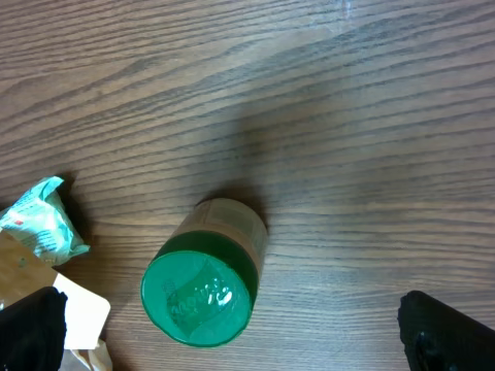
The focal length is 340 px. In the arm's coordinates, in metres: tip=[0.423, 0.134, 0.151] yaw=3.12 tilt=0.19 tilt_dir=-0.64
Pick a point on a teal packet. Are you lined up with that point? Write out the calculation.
Teal packet: at (33, 221)
Going straight down, the gripper lands at: (276, 165)
Error right in the picture ≈ -0.180 m
Error up in the picture ≈ -0.043 m
Picture right, in the arm's axes = (cos(yaw), sin(yaw)) = (cos(3.12), sin(3.12)) = (-1.000, 0.022)
Picture up, in the arm's axes = (-sin(yaw), cos(yaw)) = (-0.022, -1.000)
Move = error right * picture right + error up * picture up = -0.180 * (-1.000, 0.022) + (-0.043) * (-0.022, -1.000) = (0.181, 0.039) m
Target = tip + move = (0.423, 0.134) + (0.181, 0.039) = (0.604, 0.173) m
Distance to move = sqrt(0.181^2 + 0.039^2) = 0.185 m
Lined up (within 0.02 m)? 0.185 >= 0.02, so no
